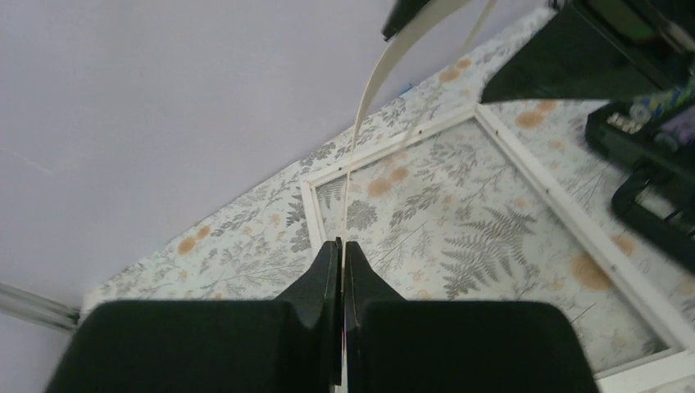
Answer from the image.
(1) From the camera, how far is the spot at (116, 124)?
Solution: 52.7 cm
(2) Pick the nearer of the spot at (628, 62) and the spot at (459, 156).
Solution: The spot at (628, 62)
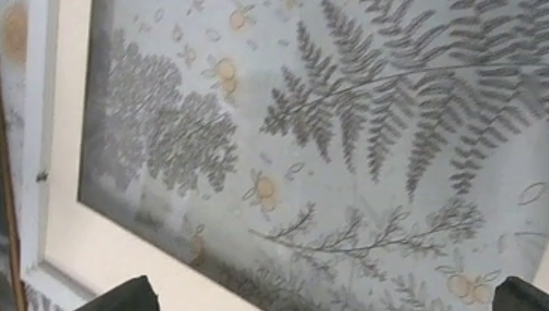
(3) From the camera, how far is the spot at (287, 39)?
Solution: 29.3 cm
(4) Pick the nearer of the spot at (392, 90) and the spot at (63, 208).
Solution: The spot at (392, 90)
